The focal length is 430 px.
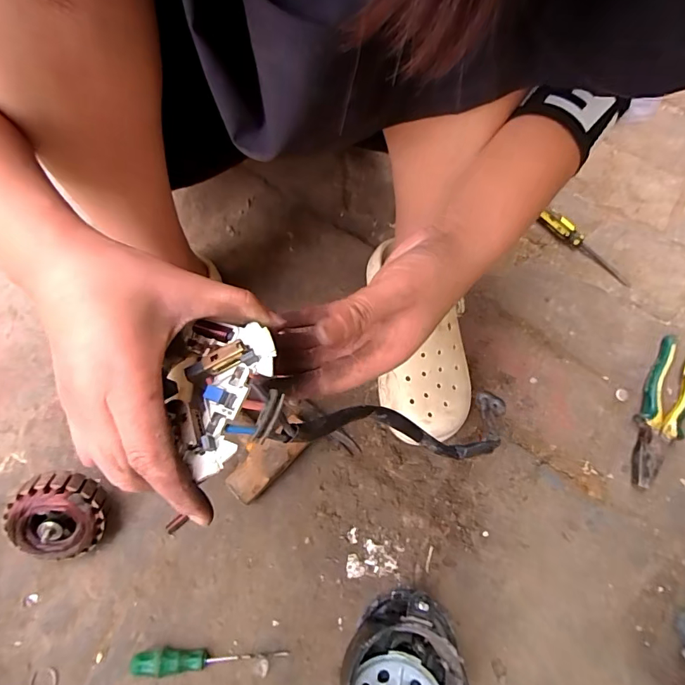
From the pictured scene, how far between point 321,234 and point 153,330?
41.5 centimetres

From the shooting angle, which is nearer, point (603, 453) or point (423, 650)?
point (423, 650)

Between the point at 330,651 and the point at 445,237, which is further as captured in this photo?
the point at 330,651

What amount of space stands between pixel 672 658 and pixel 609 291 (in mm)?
411

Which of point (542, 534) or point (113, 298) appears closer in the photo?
point (113, 298)

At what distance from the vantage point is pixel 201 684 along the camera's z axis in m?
0.419

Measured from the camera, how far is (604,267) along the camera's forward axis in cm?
59.3

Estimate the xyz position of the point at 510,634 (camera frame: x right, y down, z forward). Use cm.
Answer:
(17.0, 29.6, 44.5)

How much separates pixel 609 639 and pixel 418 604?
217 millimetres

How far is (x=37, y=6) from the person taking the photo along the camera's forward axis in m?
0.201

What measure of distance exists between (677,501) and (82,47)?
26.74 inches

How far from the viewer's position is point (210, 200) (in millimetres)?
597

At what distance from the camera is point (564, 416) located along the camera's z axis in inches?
20.64

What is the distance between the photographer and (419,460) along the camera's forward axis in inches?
19.55

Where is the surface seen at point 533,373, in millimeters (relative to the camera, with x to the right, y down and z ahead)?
(236, 38, 539)

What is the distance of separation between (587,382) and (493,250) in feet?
1.190

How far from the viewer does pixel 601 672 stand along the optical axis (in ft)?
1.427

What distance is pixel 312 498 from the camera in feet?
1.565

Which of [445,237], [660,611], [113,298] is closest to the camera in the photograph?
[113,298]

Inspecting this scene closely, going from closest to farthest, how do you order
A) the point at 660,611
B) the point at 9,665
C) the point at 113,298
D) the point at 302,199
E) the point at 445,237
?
the point at 113,298
the point at 445,237
the point at 9,665
the point at 660,611
the point at 302,199

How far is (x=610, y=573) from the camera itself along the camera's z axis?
47.0 cm

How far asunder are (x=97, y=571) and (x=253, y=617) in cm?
16.8

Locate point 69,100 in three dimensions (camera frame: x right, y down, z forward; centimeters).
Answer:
(-16.2, -14.3, 24.8)
